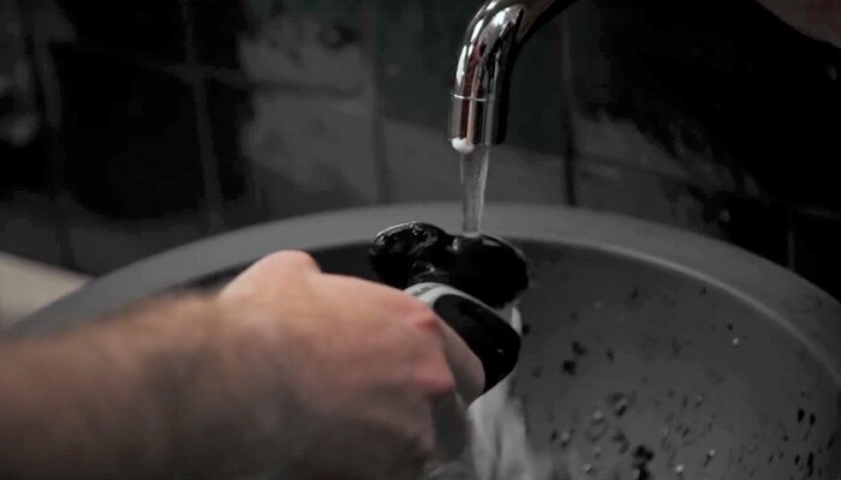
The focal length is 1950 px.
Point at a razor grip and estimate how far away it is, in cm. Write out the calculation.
Location: (475, 328)
Edges: (419, 283), (513, 367)
Apparent span = √((513 − 419)² + (367 − 283)²) = 126 px
True span ≈ 4.9 cm
Depth = focal length × true span ÷ apparent span = 1950 × 4.9 ÷ 126 = 75.8 cm
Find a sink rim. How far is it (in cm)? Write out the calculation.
Location: (497, 220)
Edges: (17, 322), (840, 304)
Apparent span = √((840 − 17)² + (322 − 304)²) = 823 px
True span ≈ 37.2 cm
Depth = focal length × true span ÷ apparent span = 1950 × 37.2 ÷ 823 = 88.1 cm
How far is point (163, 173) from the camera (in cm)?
118.8
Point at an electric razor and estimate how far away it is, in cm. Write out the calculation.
Location: (459, 286)
Edges: (394, 226), (519, 341)
Apparent span = √((519 − 394)² + (341 − 226)²) = 170 px
True span ≈ 7.0 cm
Depth = focal length × true span ÷ apparent span = 1950 × 7.0 ÷ 170 = 80.3 cm
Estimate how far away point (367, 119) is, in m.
1.069
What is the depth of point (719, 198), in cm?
93.6
